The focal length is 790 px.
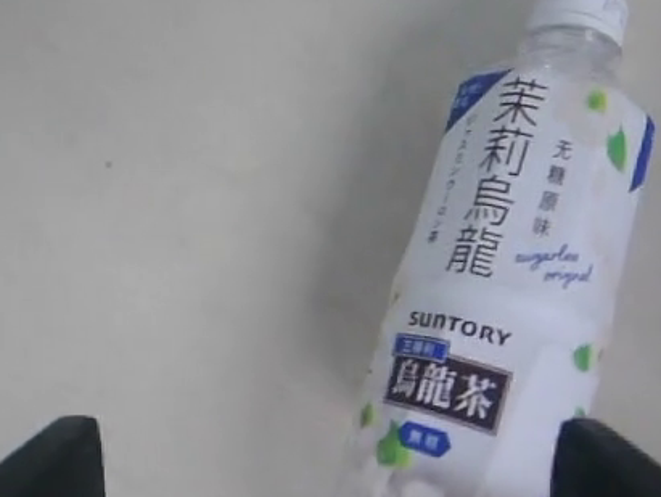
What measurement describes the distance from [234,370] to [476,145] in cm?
11.4

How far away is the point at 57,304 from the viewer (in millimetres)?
289

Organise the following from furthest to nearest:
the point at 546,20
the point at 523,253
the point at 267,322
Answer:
1. the point at 267,322
2. the point at 546,20
3. the point at 523,253

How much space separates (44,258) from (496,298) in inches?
6.77

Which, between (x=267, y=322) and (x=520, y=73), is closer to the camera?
(x=520, y=73)

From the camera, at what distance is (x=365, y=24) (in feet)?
0.988

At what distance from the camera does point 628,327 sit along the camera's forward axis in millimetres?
262

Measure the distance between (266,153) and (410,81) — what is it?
0.060 metres

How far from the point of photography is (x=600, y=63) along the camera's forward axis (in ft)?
0.768

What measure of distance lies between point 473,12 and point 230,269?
131 millimetres

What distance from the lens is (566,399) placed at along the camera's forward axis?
20.8cm

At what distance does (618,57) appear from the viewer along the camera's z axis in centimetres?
24.4

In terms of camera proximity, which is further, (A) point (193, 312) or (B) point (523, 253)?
(A) point (193, 312)

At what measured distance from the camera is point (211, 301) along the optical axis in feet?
0.925

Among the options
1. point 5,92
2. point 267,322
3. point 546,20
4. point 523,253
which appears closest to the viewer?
point 523,253

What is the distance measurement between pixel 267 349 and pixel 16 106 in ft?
0.460

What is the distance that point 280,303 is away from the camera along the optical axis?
0.279 m

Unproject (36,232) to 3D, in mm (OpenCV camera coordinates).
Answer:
(-110, -6, 297)

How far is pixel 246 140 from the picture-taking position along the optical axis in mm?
296

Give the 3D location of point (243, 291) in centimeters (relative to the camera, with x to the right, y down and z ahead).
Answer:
(-3.1, 1.5, 28.1)

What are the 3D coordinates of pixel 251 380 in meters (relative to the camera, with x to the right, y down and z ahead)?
(-0.027, 0.046, 0.273)

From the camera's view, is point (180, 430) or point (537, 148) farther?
point (180, 430)

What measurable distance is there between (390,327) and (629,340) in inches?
3.47
